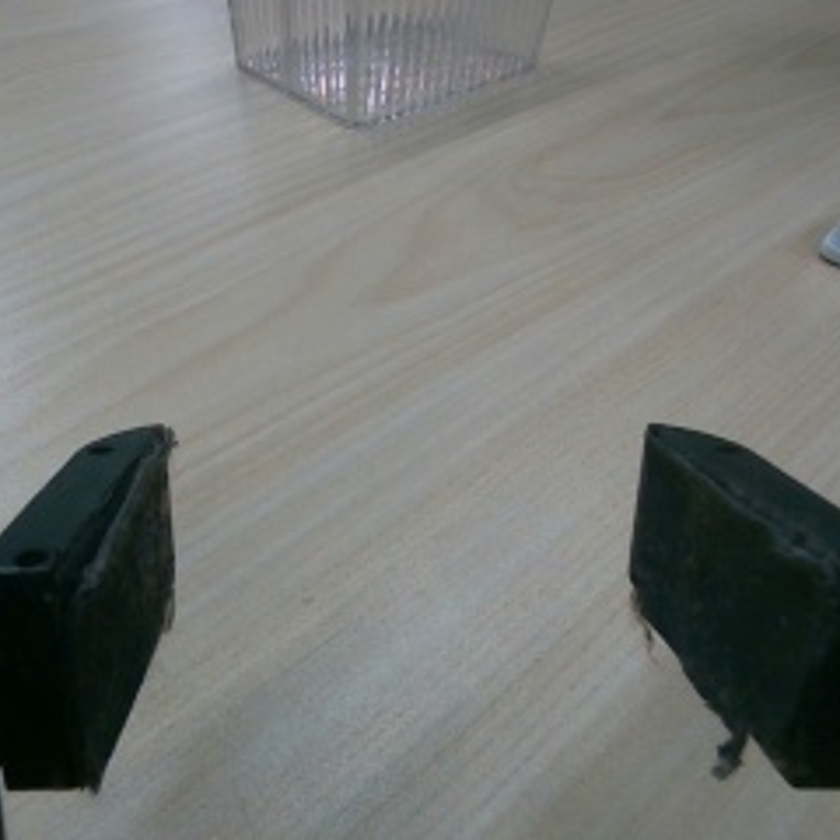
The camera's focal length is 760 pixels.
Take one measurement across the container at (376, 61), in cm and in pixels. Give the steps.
True size ≈ 11.6 cm
Edge pixels: (239, 63), (533, 63)
Size in pixels = 533 - 239 = 294 px
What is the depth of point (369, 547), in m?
0.14
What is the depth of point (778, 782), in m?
0.11
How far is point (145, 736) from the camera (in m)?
0.12
